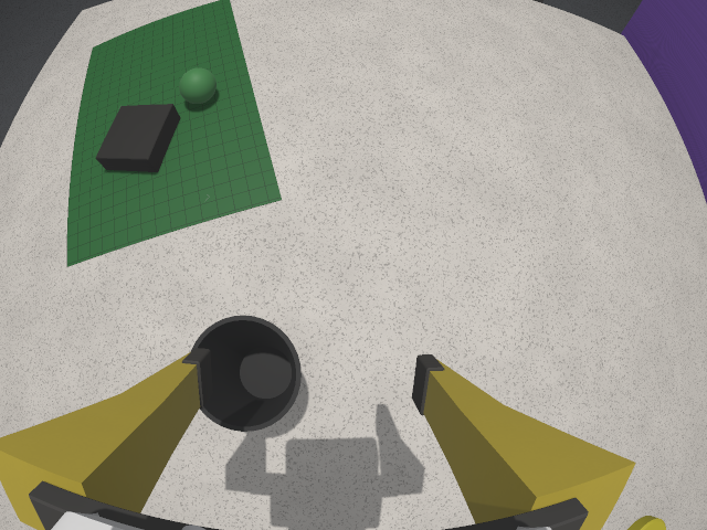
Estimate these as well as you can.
How do the cup at x=250, y=372 and the ball at x=198, y=85 compare, which is closer to the camera? -> The cup.
Could you estimate how far the box at x=138, y=138 is from the camera? -> 30.3 centimeters.
Point x=0, y=319 — depth? -> 25.7 centimeters.
